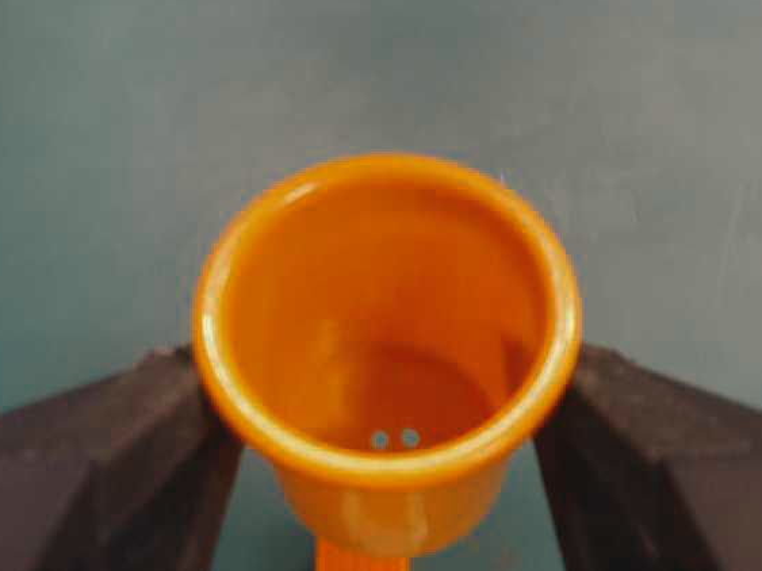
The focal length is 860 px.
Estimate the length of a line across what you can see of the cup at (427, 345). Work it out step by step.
Actual size ≈ 5.2 cm
Edge pixels: (247, 442), (571, 268)
Size in pixels = sqrt((571 - 247)^2 + (442 - 268)^2) = 368 px
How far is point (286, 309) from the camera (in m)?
0.146
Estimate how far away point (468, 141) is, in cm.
30.2
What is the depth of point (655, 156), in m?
0.294
